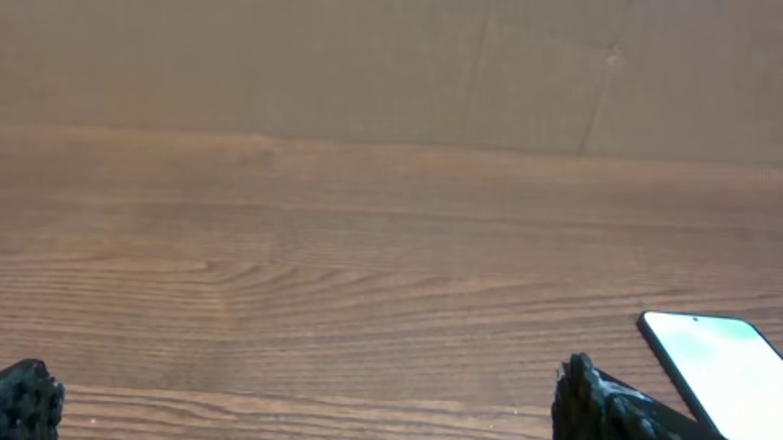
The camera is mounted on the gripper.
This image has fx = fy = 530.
[INFO] gripper-frame in-plane end effector move to the phone (meters; positive means right and up): (0.26, -0.17)
[INFO] estimated depth of the phone (meters): 0.31
